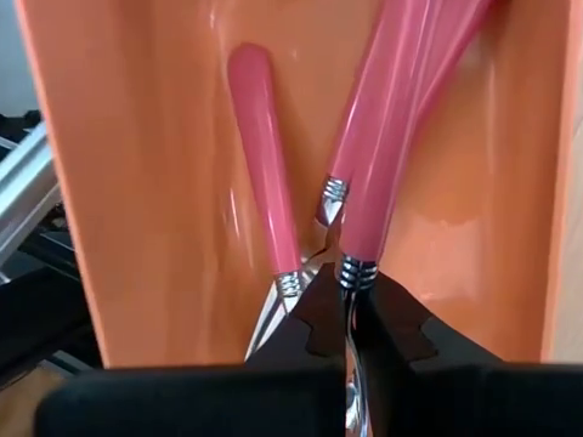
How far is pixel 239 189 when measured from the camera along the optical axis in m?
0.191

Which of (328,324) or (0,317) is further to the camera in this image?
(0,317)

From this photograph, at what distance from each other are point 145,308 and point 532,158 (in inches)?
6.23

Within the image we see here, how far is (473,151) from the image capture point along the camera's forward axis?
0.150 meters

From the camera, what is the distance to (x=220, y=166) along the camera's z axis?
189 mm

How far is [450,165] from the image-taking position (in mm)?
155

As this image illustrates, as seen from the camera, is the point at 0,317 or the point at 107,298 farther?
the point at 0,317

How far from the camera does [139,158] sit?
157 mm

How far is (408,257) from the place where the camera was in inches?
6.77

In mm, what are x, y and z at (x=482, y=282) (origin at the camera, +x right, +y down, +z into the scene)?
(81, 27, 161)

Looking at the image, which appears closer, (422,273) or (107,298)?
(107,298)

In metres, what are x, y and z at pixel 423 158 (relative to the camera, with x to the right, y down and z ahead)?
(0.054, -0.025, 0.158)

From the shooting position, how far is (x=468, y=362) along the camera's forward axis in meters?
0.056

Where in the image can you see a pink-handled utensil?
[397, 121]

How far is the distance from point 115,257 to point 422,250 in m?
0.124

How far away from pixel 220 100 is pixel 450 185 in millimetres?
107

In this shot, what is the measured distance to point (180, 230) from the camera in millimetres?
178

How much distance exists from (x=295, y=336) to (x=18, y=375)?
6.13 inches
